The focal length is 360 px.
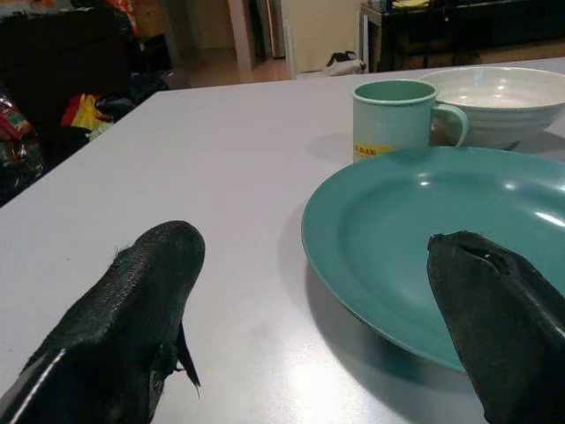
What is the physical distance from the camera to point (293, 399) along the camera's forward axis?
0.177m

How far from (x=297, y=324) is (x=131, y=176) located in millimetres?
297

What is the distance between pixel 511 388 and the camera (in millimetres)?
68

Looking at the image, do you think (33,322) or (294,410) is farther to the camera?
(33,322)

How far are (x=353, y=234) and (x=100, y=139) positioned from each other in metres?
0.455

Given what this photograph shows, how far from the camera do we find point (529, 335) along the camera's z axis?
64 millimetres

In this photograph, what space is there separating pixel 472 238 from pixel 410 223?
0.197 m

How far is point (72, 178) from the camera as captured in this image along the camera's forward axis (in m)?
0.427

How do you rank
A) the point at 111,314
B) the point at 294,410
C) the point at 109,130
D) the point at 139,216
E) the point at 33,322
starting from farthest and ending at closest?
the point at 109,130 → the point at 139,216 → the point at 33,322 → the point at 294,410 → the point at 111,314

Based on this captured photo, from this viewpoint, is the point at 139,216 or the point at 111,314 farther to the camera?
the point at 139,216

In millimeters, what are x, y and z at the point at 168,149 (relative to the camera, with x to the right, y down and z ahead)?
(-157, -86, 473)

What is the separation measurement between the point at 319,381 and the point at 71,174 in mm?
403

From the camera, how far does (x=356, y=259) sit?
0.237 metres

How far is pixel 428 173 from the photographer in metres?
0.311

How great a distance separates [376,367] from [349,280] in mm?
48

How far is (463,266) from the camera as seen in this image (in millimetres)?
82

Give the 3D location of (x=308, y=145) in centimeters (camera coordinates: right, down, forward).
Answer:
(2.8, -8.4, 43.5)

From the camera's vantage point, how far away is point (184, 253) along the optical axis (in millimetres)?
86

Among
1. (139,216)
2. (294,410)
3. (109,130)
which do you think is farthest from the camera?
(109,130)

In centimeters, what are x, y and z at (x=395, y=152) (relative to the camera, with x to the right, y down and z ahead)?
(10.0, -5.6, 32.3)

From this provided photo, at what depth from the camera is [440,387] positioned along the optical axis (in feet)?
0.573

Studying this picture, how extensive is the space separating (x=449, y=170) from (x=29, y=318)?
13.60 inches
